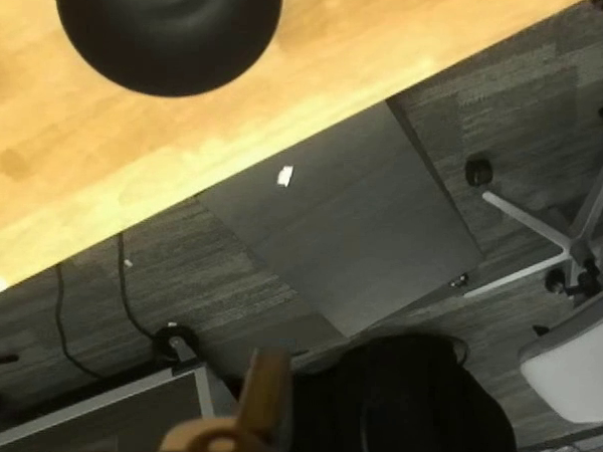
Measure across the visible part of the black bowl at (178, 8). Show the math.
True size ~ 17.2 cm
Opposite edges: (57, 8), (279, 8)
Size in the image = 279 - 57 = 222 px
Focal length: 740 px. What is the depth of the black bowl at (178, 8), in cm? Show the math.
Distance from the camera = focal length * true size / size in the image = 740 * 17.2 / 222 = 57.3 cm
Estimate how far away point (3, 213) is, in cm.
74.7
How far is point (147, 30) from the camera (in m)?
0.614
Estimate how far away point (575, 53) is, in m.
1.687
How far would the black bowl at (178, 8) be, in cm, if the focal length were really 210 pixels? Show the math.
Distance from the camera = focal length * true size / size in the image = 210 * 17.2 / 222 = 16.3 cm
